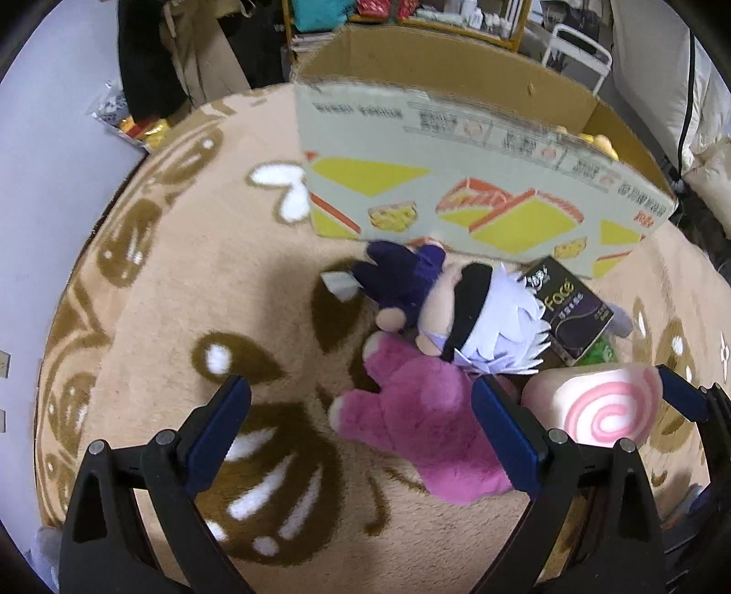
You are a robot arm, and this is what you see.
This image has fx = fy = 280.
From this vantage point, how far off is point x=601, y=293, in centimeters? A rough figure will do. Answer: Estimated at 18 centimeters.
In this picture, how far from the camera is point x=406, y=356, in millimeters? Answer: About 135 millimeters.
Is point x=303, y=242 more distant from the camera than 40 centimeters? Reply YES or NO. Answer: NO.
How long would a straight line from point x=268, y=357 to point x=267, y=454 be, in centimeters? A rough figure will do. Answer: About 6 centimeters apart.
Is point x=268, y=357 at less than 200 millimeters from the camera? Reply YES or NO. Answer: YES.
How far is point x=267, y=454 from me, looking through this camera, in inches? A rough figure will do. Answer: Its depth is about 5 inches.
